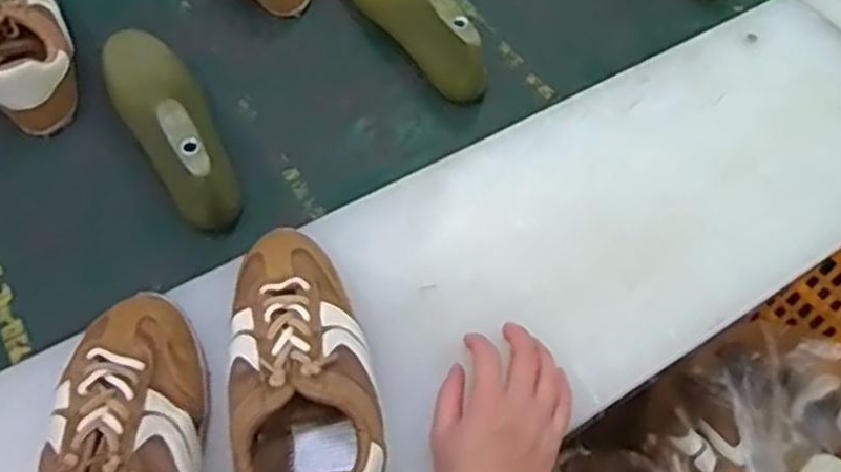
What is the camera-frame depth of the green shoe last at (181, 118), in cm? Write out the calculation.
Edges: (116, 31), (236, 224)
Real size across the line of sight: about 20.7 cm
Apparent size = sqrt((236 - 116)^2 + (224 - 31)^2) = 227 px
Focal length: about 760 px
Distance = focal length * real size / apparent size = 760 * 20.7 / 227 = 69.3 cm
